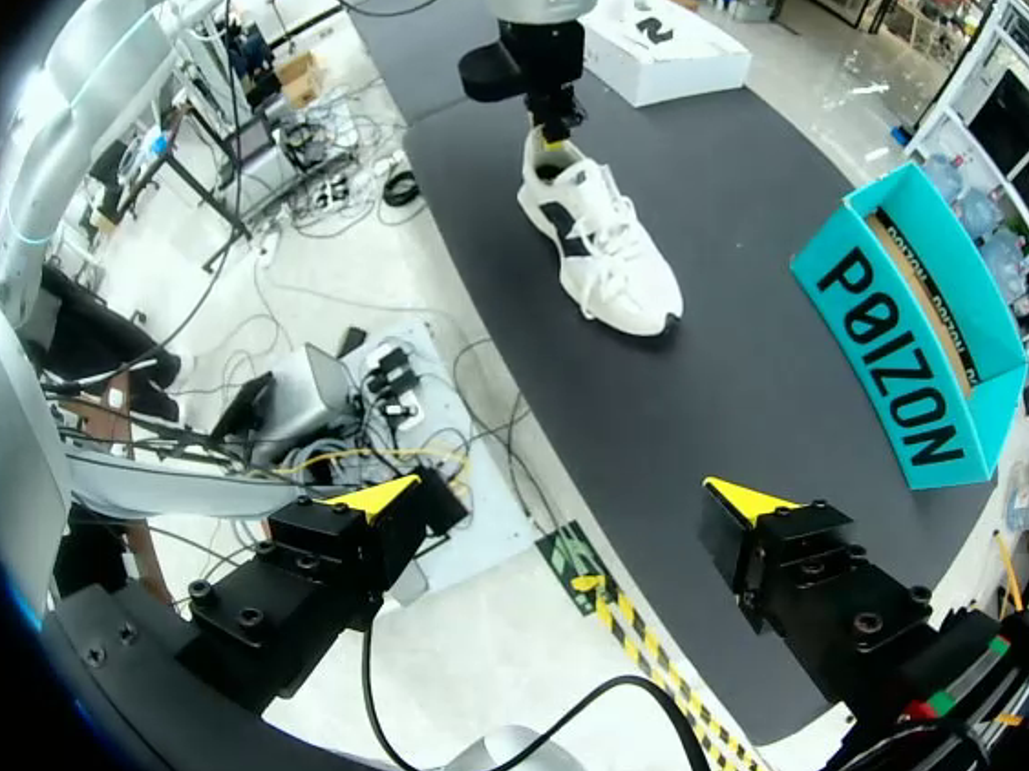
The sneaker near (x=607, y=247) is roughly 10.4 cm across.
